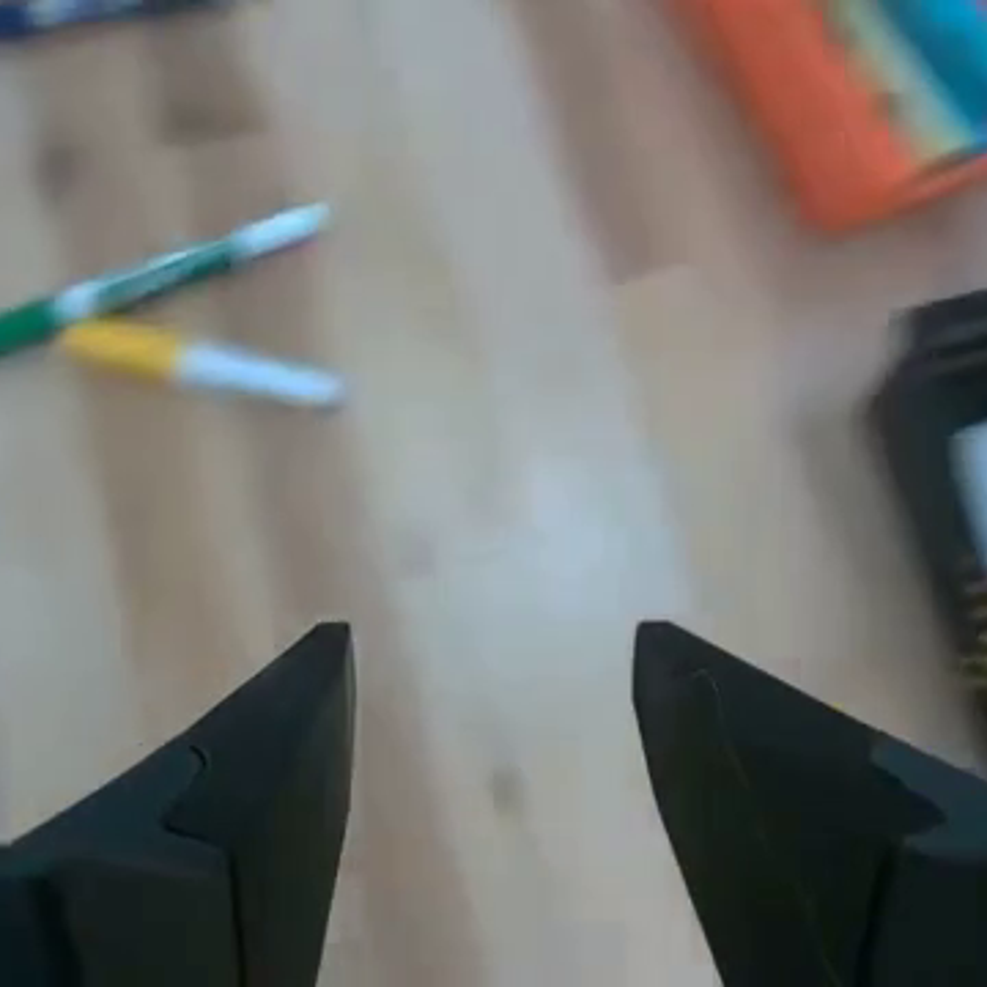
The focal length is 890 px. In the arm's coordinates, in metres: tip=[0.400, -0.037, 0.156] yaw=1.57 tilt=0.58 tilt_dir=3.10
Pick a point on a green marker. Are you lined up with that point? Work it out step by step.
Green marker: pixel (26, 327)
Spot straight below the gripper: (429, 677)
Gap right in the image ~ -0.128 m
Gap up in the image ~ 0.108 m
Image right, in the arm's axes = (cos(yaw), sin(yaw)) = (cos(1.57), sin(1.57)) = (0.001, 1.000)
Image up, in the arm's axes = (-sin(yaw), cos(yaw)) = (-1.000, 0.001)
Move = gap right * image right + gap up * image up = -0.128 * (0.001, 1.000) + 0.108 * (-1.000, 0.001) = (-0.108, -0.128) m
Target = tip + move = (0.400, -0.037) + (-0.108, -0.128) = (0.292, -0.165) m
Distance to move = sqrt((-0.108)**2 + (-0.128)**2) = 0.167 m
Lined up (within 0.02 m)? 0.167 >= 0.02, so no
